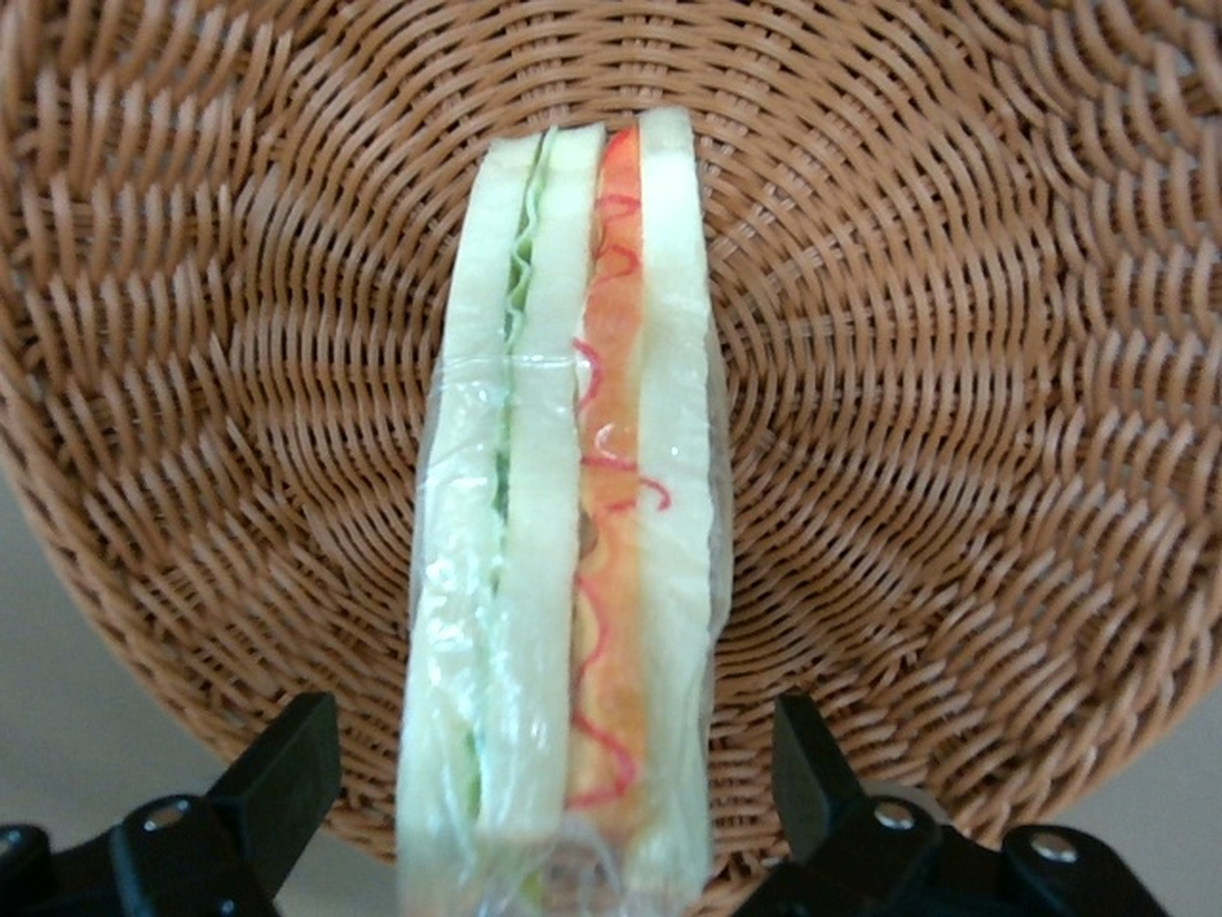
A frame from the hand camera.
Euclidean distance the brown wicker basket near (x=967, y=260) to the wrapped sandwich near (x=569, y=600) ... 0.131 m
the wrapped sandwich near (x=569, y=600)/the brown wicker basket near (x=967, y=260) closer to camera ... The wrapped sandwich
